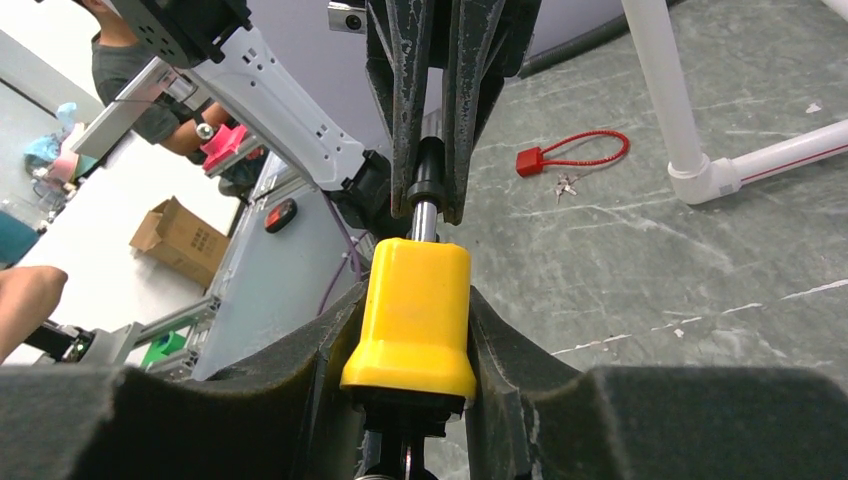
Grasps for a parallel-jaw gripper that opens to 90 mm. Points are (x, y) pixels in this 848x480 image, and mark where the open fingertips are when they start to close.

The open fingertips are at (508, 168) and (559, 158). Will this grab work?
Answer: Yes

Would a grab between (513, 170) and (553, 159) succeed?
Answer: Yes

